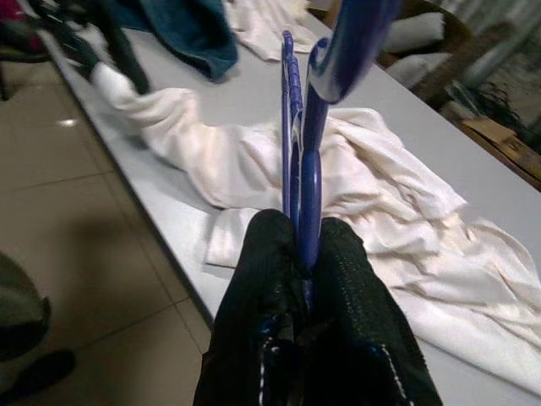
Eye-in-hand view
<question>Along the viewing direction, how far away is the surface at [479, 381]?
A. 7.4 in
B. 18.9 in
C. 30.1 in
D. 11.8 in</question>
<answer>D</answer>
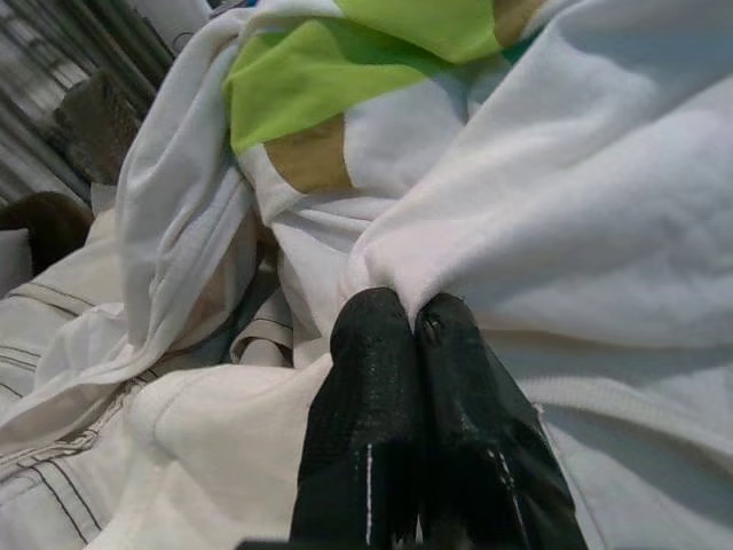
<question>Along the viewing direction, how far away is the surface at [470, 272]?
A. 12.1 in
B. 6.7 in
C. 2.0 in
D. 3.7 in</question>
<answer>D</answer>
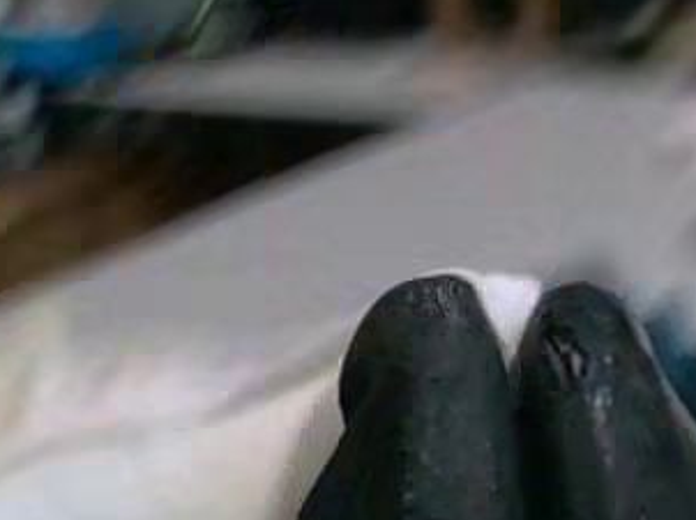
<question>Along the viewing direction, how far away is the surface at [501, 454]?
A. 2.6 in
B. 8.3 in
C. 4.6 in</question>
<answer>A</answer>
